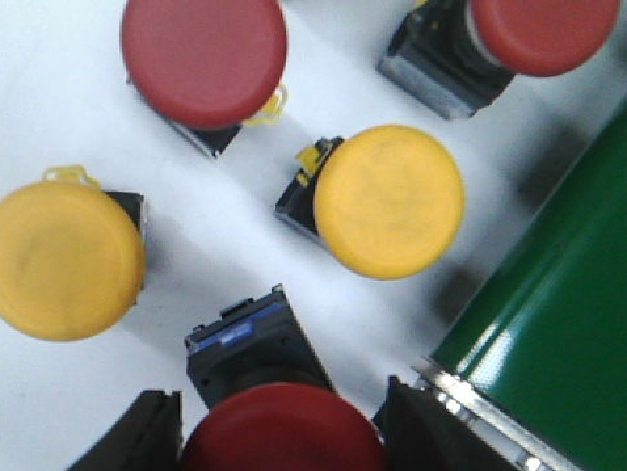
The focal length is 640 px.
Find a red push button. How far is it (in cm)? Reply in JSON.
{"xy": [539, 38], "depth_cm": 15.8}
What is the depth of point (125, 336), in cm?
23.0
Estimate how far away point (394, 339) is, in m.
0.244
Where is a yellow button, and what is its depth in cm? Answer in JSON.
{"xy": [388, 196], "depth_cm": 16.0}
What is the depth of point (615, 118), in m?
0.180
